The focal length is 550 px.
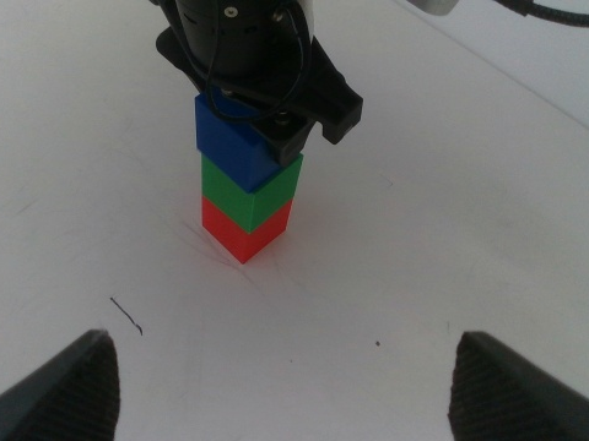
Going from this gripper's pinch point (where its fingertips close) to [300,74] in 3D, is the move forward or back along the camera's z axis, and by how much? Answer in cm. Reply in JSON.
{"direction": "forward", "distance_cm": 14.3}

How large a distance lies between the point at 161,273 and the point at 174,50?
0.186 metres

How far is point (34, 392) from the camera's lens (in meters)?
0.083

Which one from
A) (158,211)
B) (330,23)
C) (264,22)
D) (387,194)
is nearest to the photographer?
(264,22)

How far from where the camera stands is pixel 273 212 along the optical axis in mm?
404

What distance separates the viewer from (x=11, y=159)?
0.456 meters

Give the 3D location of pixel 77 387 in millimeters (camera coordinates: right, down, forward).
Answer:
(-35, 27, 89)

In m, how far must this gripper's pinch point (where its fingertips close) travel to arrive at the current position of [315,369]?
0.296

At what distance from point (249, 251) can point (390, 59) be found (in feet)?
0.939

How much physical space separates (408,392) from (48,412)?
362 mm

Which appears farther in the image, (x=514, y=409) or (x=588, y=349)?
(x=588, y=349)

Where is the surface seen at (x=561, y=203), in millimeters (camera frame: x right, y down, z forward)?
(242, -15, 525)

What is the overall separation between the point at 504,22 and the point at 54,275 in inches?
19.36

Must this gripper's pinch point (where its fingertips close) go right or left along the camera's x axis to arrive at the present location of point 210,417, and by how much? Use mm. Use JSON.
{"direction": "left", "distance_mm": 56}

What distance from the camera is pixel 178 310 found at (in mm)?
411

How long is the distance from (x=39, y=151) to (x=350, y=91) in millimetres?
314

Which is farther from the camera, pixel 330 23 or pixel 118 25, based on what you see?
pixel 330 23

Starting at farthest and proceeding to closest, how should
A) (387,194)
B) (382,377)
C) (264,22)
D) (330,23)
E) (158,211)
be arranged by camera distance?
(330,23) > (387,194) > (158,211) > (382,377) > (264,22)

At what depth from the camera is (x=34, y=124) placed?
0.477 metres

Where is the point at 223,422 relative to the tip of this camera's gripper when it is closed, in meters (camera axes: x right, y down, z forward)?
(-0.047, 0.105, 0.255)

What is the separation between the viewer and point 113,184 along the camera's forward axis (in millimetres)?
458

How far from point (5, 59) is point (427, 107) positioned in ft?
1.342

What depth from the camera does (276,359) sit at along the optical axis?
403 mm

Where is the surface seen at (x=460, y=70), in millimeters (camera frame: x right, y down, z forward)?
(174, -158, 598)

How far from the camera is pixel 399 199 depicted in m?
0.498

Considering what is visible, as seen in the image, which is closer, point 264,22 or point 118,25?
point 264,22

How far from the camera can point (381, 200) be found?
1.620 ft
